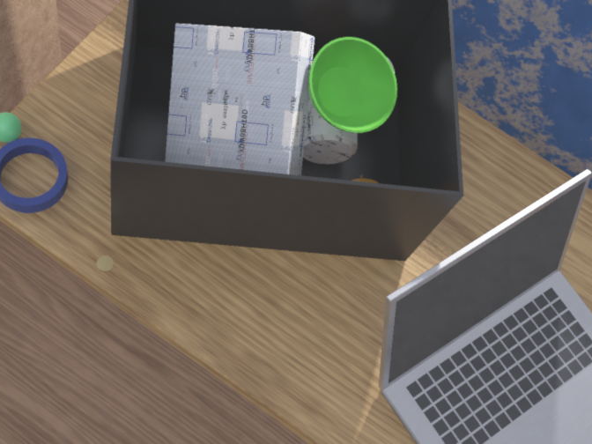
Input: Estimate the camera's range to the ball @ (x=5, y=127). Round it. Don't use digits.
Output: one hundred twelve centimetres
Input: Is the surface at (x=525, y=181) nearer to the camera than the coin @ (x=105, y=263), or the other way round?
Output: the coin @ (x=105, y=263)
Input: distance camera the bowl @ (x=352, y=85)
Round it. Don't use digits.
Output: one hundred twelve centimetres
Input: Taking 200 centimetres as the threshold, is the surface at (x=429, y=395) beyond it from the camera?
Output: no
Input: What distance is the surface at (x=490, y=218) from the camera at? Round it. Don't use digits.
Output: one hundred twenty-five centimetres
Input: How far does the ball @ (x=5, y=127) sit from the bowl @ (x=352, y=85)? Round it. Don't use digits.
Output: forty-five centimetres
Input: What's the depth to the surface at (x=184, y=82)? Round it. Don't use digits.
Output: one hundred seven centimetres
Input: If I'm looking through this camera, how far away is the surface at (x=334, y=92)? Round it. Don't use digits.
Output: one hundred eleven centimetres
